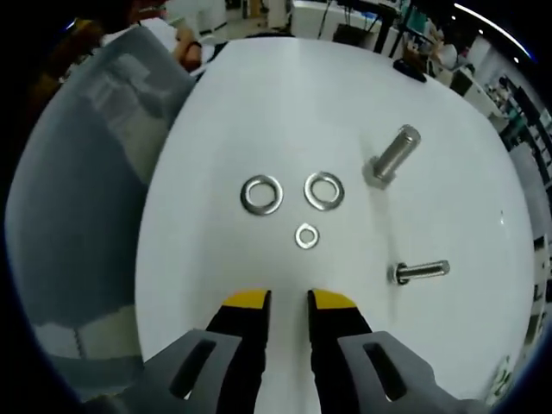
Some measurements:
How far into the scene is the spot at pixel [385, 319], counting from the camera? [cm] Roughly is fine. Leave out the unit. 11
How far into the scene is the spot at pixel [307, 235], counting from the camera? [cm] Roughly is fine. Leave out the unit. 14
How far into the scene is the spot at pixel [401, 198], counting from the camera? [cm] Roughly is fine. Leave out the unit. 15
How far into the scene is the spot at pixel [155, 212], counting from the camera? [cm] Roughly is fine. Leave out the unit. 14
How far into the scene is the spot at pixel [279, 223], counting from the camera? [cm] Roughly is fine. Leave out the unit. 14
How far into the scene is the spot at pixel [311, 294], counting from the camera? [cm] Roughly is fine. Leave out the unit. 10
